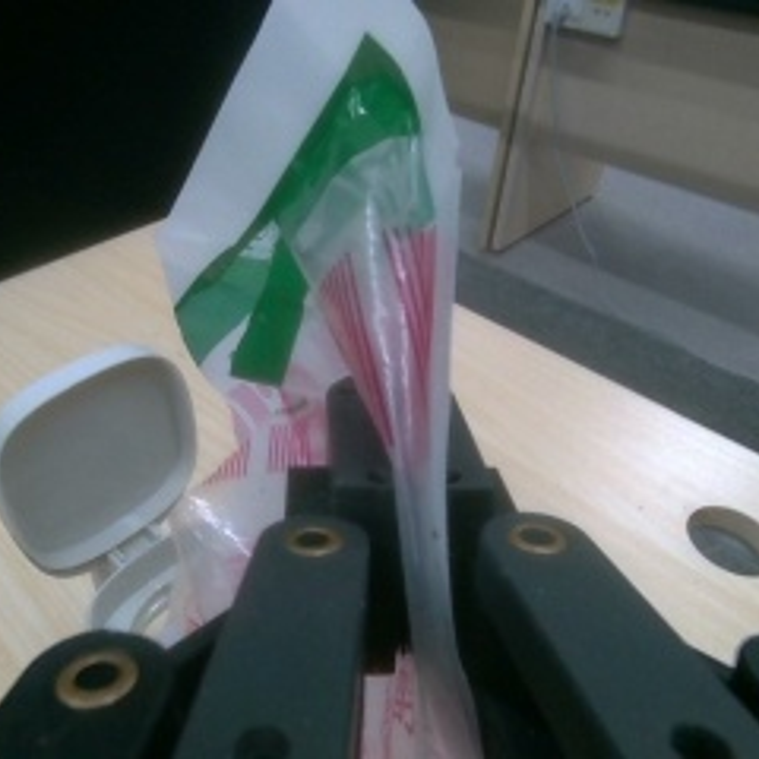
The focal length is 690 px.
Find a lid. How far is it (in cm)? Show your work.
Pixel: (90, 438)
Opposite edges: (2, 514), (185, 390)
Size in the image = √((185 - 2)² + (514 - 390)²) = 221 px
Real size ≈ 7.4 cm
Depth = focal length × real size / size in the image = 690 × 7.4 / 221 = 23.1 cm
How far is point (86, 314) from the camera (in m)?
0.55
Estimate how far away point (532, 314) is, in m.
1.58
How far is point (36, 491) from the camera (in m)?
0.22
